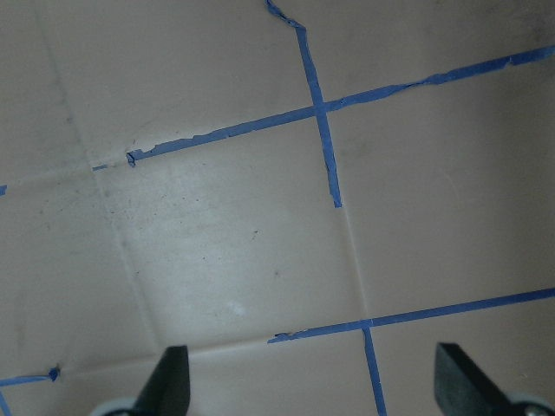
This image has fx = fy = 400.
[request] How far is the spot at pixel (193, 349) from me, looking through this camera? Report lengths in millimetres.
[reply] 476 millimetres
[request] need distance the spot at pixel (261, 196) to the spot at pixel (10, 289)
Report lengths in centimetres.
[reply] 32.9 centimetres
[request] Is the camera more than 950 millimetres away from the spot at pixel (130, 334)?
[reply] No
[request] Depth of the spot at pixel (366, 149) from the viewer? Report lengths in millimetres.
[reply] 399 millimetres
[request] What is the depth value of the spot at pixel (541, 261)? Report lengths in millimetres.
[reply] 410 millimetres
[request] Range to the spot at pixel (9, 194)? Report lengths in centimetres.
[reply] 44.8 centimetres
